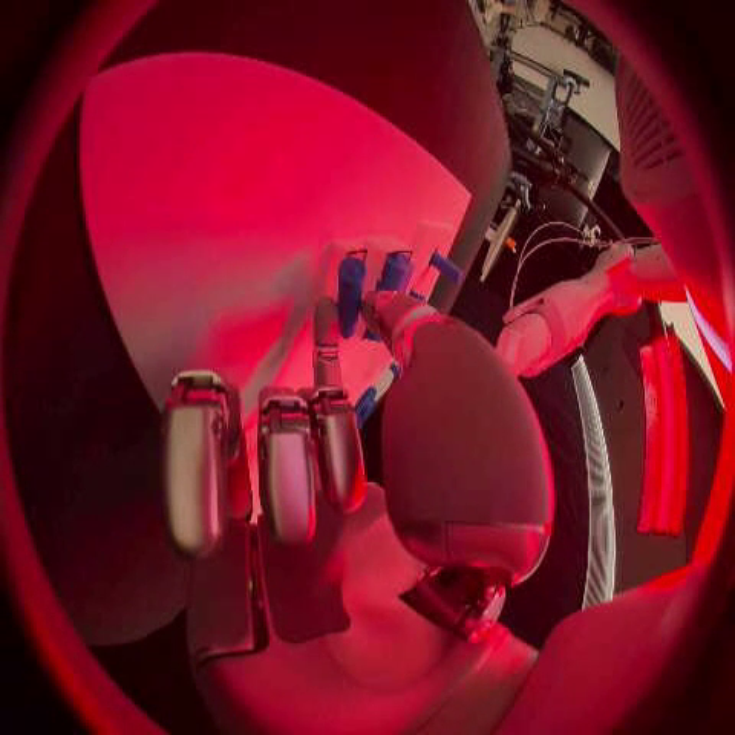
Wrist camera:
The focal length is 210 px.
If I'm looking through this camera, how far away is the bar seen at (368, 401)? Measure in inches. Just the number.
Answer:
13.9
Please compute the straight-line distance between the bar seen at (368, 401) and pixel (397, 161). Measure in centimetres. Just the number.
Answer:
29.0
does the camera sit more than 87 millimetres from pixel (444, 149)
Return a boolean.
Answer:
True
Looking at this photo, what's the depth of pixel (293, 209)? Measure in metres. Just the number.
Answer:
0.086
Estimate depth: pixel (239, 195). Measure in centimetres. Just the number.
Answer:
6.3
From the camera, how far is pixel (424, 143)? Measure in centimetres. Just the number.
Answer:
12.3
